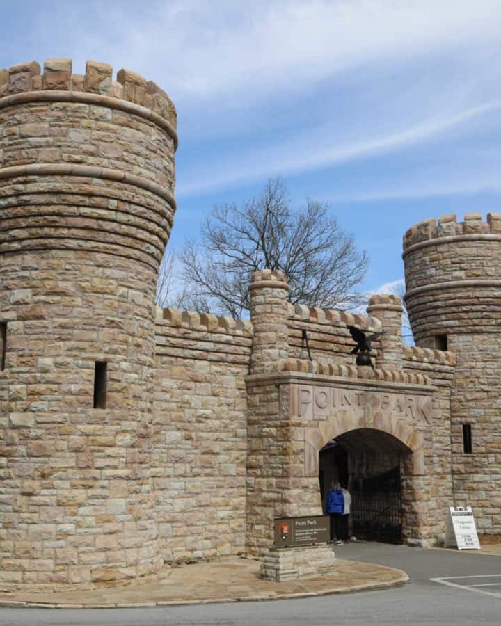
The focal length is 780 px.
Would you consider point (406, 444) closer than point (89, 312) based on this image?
No

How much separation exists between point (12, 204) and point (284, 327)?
629 cm

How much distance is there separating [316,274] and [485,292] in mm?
12463

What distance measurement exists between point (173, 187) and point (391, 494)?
30.5 ft

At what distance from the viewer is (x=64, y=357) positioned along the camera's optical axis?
11969 millimetres

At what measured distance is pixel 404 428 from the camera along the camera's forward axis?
57.5ft

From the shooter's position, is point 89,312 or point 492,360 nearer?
point 89,312

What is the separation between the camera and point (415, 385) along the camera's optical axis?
17.9 meters

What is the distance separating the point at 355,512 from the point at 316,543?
6.29 meters

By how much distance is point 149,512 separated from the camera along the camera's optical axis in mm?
12727

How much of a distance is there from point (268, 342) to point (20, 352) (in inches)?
222

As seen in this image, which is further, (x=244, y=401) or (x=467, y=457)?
(x=467, y=457)

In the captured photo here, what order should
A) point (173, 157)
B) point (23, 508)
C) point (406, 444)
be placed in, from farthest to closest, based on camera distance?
point (406, 444)
point (173, 157)
point (23, 508)

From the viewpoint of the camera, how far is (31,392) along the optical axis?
38.8 feet

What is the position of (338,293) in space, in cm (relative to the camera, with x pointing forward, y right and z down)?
(3256, 369, -80)

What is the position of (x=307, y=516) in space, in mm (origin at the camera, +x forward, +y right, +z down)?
(13148, 972, 3447)

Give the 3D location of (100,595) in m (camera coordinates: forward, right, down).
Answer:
(11.00, -2.12, 4.01)

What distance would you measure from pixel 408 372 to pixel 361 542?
4328 millimetres

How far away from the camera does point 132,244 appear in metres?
12.9

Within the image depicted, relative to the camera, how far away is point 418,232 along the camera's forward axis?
21.4 meters

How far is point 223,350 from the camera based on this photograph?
15.7 meters

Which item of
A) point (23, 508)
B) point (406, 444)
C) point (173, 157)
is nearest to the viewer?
point (23, 508)

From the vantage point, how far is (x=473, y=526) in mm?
18062
